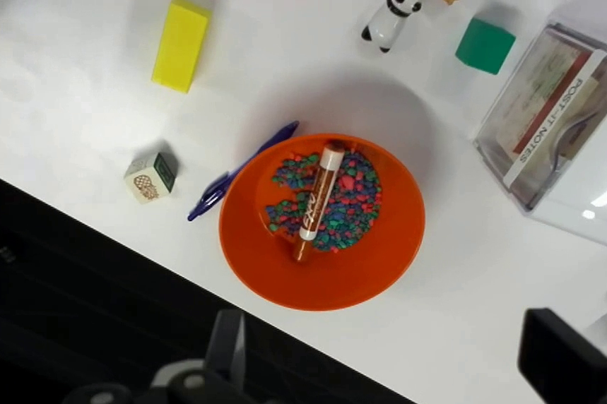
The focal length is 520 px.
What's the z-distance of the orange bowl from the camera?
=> The estimated depth of the orange bowl from the camera is 51 centimeters.
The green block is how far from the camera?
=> Looking through the camera, the green block is about 39 centimeters away.
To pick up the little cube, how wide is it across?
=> For the little cube, the width is 5 centimeters.
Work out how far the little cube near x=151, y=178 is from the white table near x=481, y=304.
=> The estimated distance from the white table to the little cube is 38 centimeters.
